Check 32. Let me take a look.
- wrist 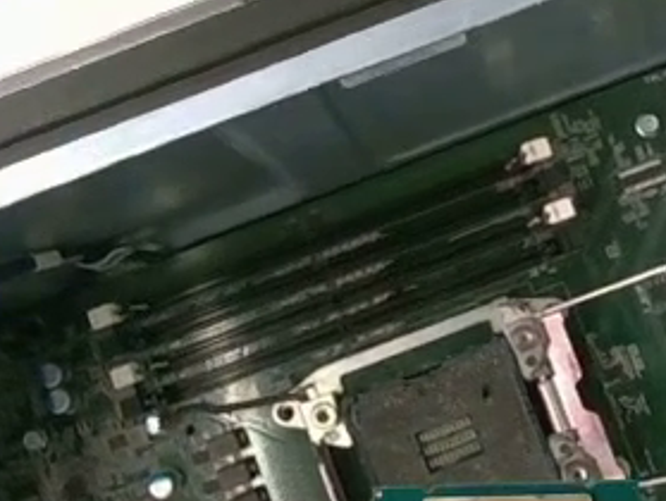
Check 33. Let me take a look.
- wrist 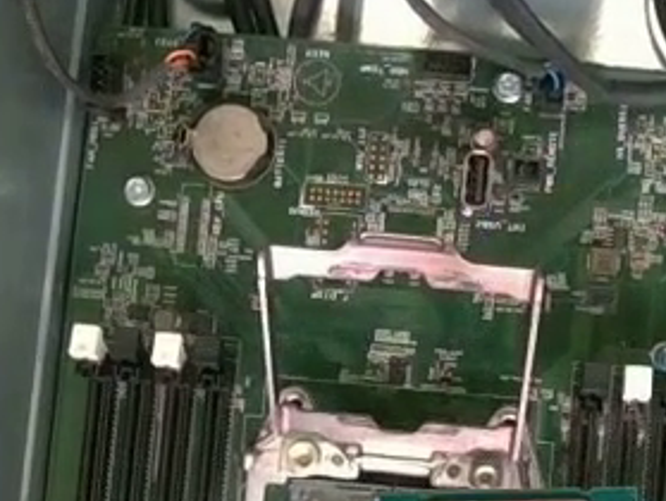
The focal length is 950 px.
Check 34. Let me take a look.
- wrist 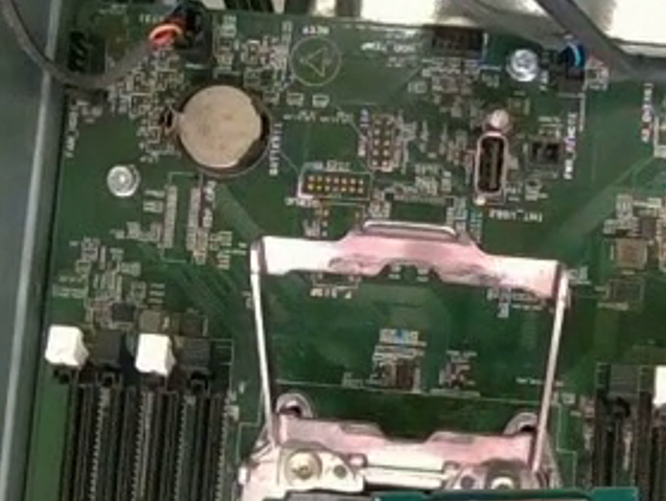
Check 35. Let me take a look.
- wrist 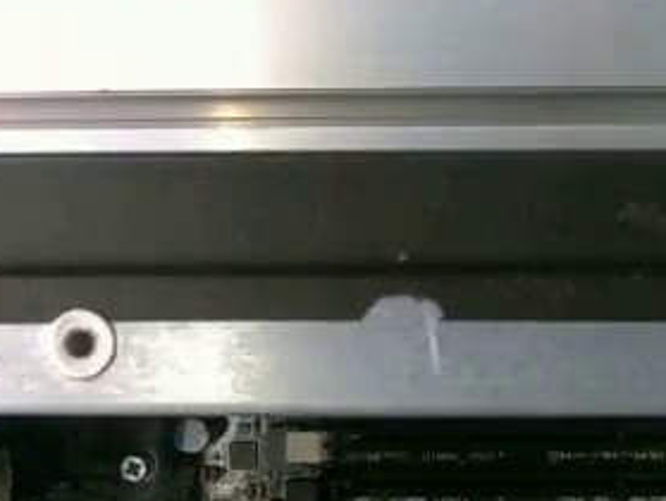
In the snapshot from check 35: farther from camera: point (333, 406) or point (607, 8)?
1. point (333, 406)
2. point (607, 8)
2.
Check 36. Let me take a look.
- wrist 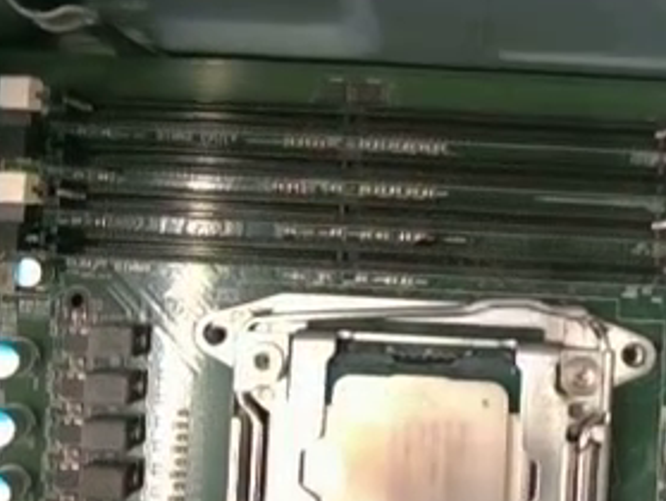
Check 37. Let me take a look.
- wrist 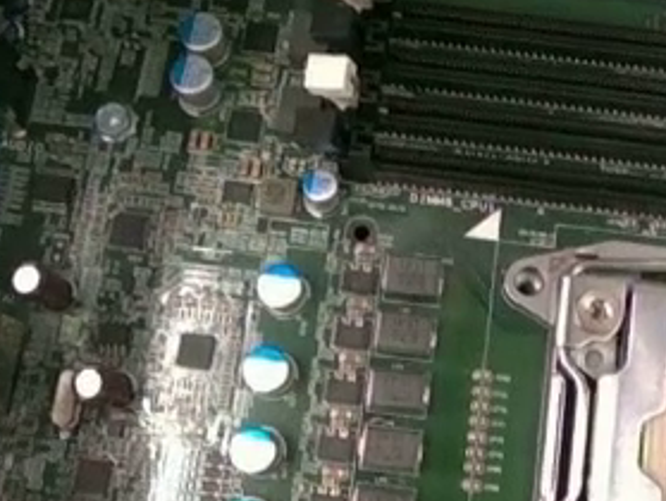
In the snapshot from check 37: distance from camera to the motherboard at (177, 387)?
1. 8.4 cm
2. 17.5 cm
2.
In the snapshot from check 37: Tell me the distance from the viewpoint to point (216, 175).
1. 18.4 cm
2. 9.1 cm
1.
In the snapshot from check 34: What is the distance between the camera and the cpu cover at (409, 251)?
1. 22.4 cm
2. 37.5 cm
1.
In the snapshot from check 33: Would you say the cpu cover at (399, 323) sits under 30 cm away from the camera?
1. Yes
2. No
1.
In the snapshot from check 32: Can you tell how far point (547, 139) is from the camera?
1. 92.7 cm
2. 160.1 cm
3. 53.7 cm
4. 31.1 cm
4.
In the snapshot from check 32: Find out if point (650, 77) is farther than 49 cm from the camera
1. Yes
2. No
2.
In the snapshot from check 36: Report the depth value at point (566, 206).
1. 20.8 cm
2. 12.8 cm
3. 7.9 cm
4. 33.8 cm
1.
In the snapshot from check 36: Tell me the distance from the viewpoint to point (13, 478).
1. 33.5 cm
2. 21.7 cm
2.
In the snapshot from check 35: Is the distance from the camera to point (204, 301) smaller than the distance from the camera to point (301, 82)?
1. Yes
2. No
1.
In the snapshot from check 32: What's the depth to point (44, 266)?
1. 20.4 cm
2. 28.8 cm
2.
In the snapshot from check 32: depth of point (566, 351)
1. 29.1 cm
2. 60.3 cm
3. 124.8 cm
1.
